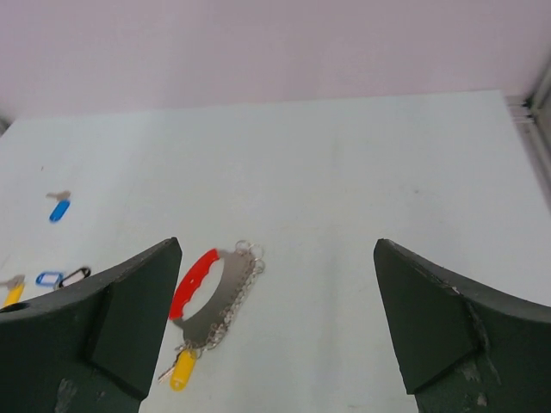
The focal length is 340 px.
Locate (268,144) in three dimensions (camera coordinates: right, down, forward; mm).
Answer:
(-20, -117, 620)

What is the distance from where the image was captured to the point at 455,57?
0.560m

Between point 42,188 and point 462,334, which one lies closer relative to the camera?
point 462,334

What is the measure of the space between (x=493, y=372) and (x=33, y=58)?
0.880 meters

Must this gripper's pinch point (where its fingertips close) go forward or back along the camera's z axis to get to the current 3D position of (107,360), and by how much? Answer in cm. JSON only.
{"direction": "back", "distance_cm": 6.2}

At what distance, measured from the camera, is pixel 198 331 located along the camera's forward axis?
444 mm

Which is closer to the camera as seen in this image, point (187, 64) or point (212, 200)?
point (212, 200)

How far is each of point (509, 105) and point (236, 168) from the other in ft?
1.607

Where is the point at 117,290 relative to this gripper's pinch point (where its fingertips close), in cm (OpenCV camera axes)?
(-4.4, 0.6, -5.6)

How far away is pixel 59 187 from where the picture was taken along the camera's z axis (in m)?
0.654

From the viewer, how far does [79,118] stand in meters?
0.777

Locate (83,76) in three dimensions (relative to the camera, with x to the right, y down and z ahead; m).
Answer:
(-0.408, -0.276, 0.695)

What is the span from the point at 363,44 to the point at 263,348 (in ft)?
1.643

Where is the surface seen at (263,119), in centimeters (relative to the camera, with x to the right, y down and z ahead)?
(-2.9, -17.6, 66.2)

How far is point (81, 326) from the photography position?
0.076 metres

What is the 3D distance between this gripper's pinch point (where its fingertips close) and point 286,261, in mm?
336

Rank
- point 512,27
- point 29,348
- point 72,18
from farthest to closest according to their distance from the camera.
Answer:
point 72,18 → point 512,27 → point 29,348

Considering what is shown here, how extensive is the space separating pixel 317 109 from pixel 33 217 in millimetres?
571

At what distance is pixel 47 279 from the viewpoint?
0.532 m

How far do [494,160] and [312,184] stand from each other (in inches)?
11.14

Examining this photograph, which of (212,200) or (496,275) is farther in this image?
(212,200)

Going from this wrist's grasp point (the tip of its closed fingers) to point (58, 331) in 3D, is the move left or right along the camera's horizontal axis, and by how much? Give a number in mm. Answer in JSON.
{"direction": "left", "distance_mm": 44}

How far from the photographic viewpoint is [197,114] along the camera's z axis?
2.321 feet

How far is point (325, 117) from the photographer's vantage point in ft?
2.084

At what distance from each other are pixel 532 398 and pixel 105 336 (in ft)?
0.312

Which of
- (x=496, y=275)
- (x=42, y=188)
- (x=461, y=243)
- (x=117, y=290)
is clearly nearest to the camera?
(x=117, y=290)

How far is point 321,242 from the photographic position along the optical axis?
0.487 meters
